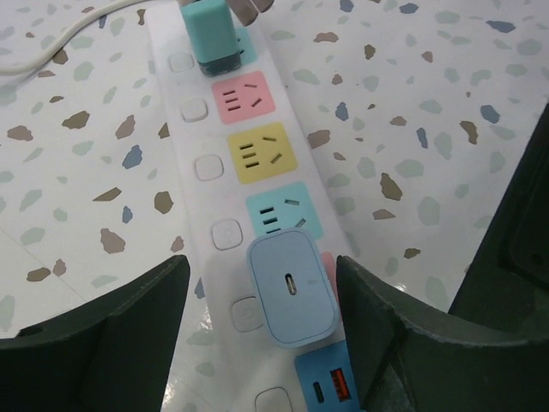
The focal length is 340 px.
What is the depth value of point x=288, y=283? Close to 12.4 centimetres.
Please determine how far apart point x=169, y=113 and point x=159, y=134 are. Close to 3.4 centimetres.
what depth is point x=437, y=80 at 24.7 centimetres or so.
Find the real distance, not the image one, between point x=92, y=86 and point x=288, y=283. Looks like 23.0 centimetres.
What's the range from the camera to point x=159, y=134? Maybe 23.5 centimetres.
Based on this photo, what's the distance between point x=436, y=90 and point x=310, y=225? That's roughly 15.2 centimetres.
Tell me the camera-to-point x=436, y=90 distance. It's 24.3 centimetres away.
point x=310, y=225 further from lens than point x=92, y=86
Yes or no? no
